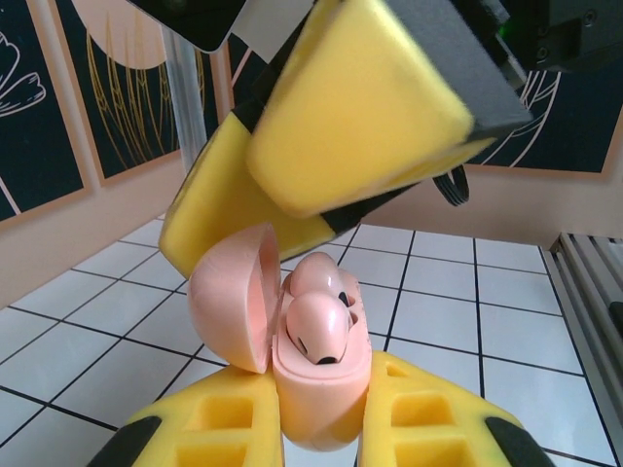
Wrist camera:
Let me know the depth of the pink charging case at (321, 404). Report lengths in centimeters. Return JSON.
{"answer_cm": 7.0}
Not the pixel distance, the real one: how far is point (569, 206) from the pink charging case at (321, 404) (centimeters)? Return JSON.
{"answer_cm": 73.4}
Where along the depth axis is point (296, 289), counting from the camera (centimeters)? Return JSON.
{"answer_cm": 9.1}
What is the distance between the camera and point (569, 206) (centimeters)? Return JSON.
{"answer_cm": 65.0}
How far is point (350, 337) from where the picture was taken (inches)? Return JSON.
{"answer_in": 3.1}
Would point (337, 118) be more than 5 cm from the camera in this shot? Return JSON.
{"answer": true}
